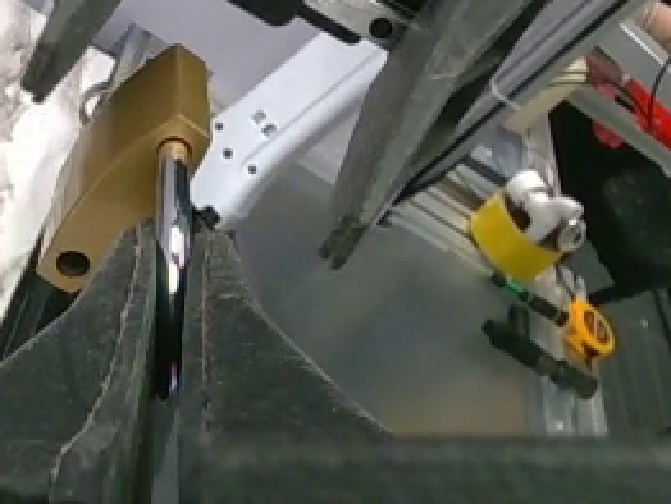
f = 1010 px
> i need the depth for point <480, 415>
37.2in.
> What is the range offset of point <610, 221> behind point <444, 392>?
31.7in.
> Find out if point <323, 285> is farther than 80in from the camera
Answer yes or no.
No.
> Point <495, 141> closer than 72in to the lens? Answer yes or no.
Yes.
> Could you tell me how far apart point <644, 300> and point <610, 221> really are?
54.9in.
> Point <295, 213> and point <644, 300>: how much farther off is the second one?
83.3in.
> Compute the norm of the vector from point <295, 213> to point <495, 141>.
15.7in.
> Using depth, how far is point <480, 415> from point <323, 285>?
7.3in.
